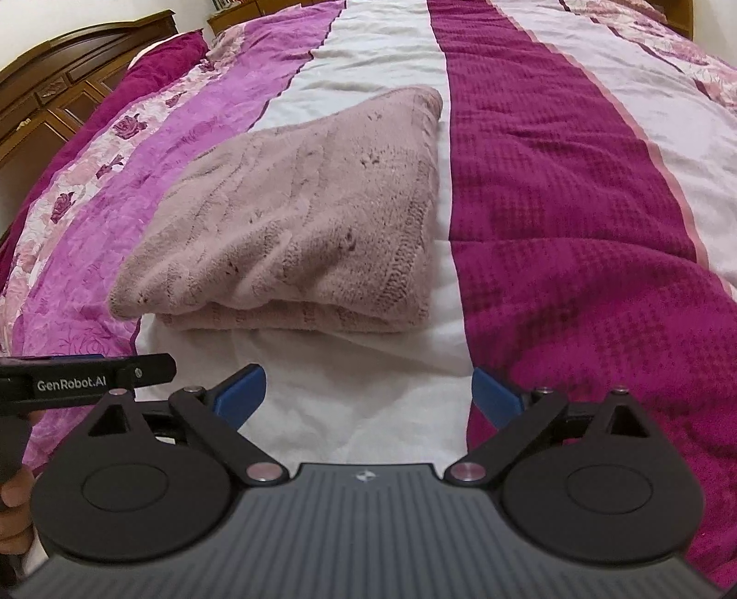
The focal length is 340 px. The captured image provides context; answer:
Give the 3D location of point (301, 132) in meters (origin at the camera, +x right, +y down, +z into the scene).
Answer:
(-0.050, -0.119, 0.238)

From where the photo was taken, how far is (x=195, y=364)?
22.8cm

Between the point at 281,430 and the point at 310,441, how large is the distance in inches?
0.82

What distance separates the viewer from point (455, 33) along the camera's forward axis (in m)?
0.512

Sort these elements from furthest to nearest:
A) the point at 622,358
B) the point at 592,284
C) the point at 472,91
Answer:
the point at 472,91, the point at 592,284, the point at 622,358

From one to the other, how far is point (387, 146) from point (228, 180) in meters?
0.140

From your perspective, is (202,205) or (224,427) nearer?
(224,427)

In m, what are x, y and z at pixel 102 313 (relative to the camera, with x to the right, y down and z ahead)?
(-0.271, 0.024, 0.274)

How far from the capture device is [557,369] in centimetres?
14.1

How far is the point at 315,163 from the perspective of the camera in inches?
7.67

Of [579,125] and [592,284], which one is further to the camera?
[579,125]

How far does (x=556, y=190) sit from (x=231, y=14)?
2687 mm

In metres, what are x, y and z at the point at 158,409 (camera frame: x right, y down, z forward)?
(-0.055, 0.032, 0.075)

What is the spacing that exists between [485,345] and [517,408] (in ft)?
0.269

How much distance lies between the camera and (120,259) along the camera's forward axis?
31.7 cm

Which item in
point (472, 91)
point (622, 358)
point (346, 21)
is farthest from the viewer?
point (346, 21)

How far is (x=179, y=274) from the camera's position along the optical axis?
18.6 cm

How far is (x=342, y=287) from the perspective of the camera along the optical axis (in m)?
0.153

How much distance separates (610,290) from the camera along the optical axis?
0.482 ft

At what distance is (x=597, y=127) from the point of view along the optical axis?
0.769 feet

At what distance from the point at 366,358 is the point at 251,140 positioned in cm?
22.5

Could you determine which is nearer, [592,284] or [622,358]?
[622,358]
